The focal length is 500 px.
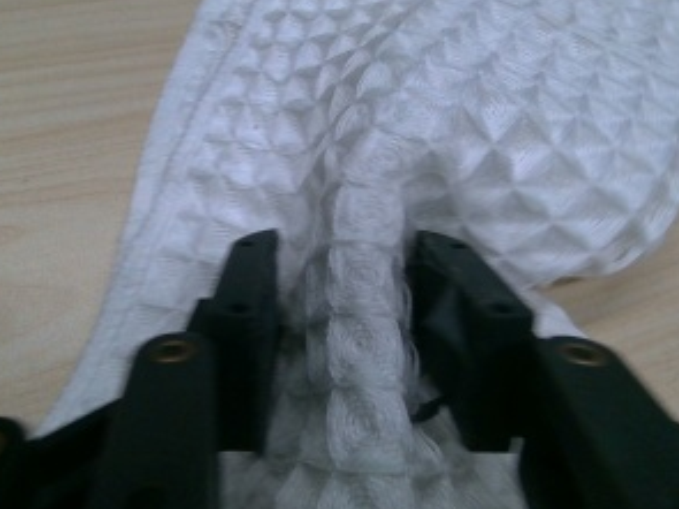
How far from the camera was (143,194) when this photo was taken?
0.342 ft

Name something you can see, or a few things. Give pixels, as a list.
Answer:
- cloth [463, 120]

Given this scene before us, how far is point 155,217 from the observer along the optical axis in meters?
0.099

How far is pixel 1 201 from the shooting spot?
12.2 centimetres

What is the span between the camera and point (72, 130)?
0.134 m

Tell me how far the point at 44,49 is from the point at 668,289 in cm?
18.8

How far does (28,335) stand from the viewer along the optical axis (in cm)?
10.7

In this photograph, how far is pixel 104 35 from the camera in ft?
0.502

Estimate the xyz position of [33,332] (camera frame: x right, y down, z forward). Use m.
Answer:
(-0.069, 0.018, 0.107)

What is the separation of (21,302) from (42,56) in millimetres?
83

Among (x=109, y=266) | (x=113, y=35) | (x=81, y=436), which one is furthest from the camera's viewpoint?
(x=113, y=35)

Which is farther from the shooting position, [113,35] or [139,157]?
[113,35]

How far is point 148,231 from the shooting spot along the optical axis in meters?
0.098

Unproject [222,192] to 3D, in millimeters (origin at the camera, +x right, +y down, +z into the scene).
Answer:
(-25, -13, 105)

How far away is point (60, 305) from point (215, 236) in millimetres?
44

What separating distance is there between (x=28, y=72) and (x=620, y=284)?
0.572 feet

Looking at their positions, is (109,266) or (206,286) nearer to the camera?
(206,286)

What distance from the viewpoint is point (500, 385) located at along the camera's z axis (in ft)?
0.240
